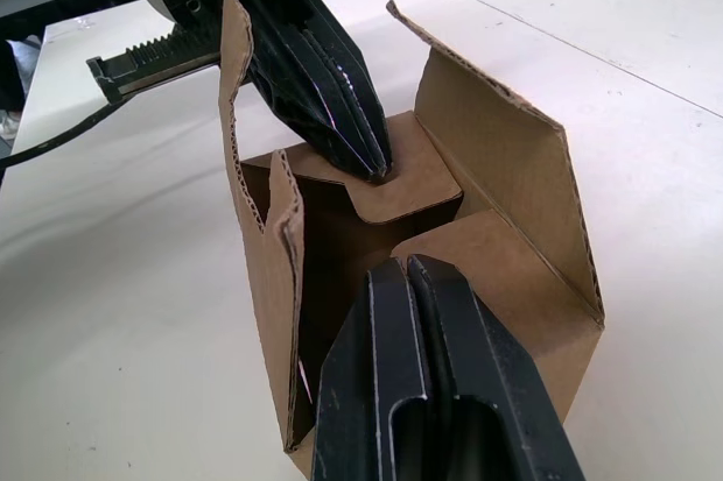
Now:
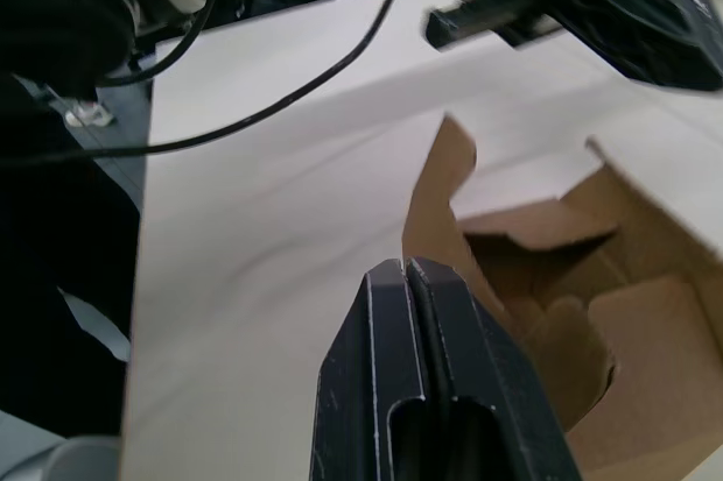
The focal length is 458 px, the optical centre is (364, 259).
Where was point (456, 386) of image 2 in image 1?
on the gripper
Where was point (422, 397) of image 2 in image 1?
on the gripper
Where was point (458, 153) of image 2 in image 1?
moved
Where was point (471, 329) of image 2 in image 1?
on the gripper
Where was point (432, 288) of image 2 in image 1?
on the gripper
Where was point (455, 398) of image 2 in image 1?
on the gripper
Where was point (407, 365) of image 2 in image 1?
on the gripper
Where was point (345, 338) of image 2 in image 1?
on the gripper
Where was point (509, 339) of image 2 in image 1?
on the gripper
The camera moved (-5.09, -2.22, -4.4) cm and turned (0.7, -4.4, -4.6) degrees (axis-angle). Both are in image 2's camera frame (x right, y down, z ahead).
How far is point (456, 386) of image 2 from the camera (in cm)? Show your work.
Same point in image 1: it moves with the camera, so can't triangulate
Estimated depth ≈ 6.0 cm
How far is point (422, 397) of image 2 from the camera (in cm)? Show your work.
Same point in image 1: it moves with the camera, so can't triangulate
Estimated depth ≈ 5.9 cm
